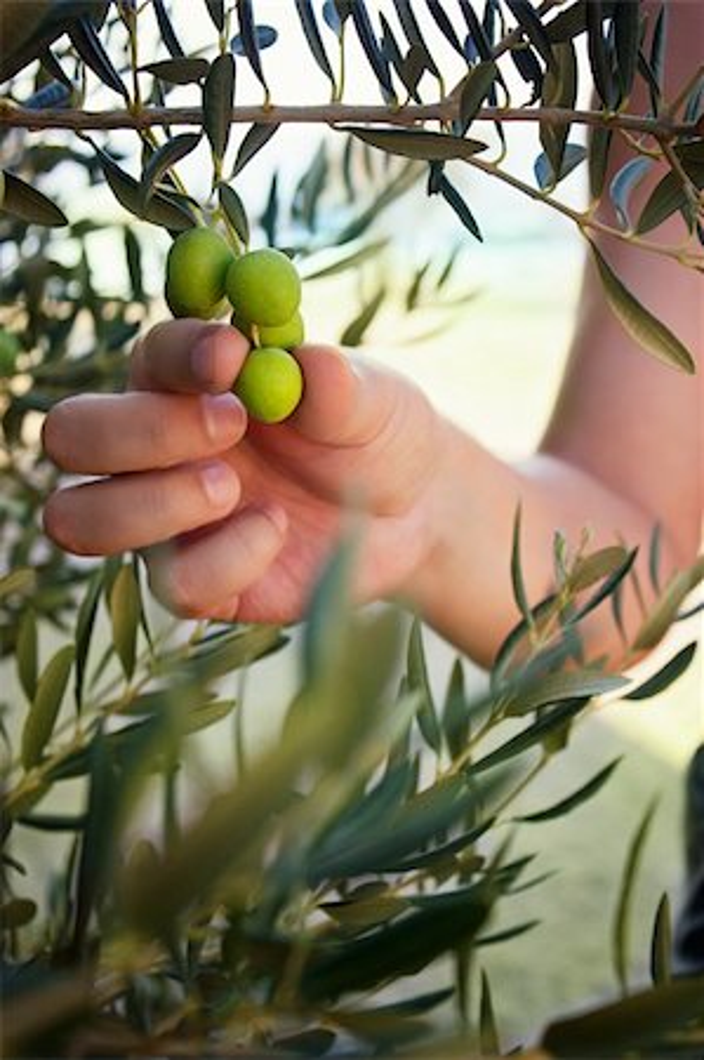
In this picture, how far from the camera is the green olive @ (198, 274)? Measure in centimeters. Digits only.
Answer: 51.9
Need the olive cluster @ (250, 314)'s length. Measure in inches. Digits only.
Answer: 1.9
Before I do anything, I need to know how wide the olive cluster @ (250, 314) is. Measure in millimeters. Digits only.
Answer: 30
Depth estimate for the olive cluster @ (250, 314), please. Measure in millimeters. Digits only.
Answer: 527
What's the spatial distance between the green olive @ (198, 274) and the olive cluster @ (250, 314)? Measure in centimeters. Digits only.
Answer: 1.7
